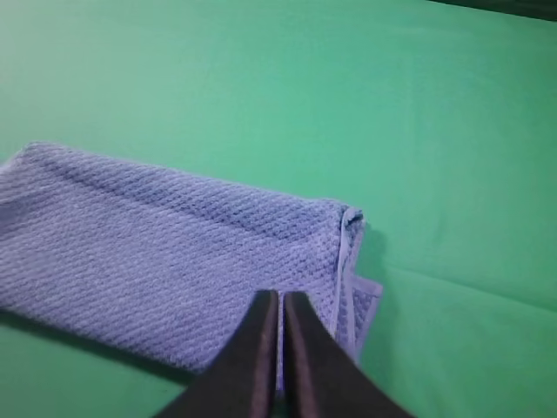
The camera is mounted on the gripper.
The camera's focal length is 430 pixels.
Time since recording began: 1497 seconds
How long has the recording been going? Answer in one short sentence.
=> The recording has been going for 1497 seconds.
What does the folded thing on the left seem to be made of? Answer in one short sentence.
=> It seems to be made of soft, fuzzy fabric like terry cloth.
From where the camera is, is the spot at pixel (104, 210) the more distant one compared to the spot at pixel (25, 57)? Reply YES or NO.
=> NO
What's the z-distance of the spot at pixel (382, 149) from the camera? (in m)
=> 0.494
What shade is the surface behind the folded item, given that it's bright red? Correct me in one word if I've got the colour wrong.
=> Green
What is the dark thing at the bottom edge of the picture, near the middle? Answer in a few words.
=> The gripper's two dark fingers
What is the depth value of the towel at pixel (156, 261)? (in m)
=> 0.451
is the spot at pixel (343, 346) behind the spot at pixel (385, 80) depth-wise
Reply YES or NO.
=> NO
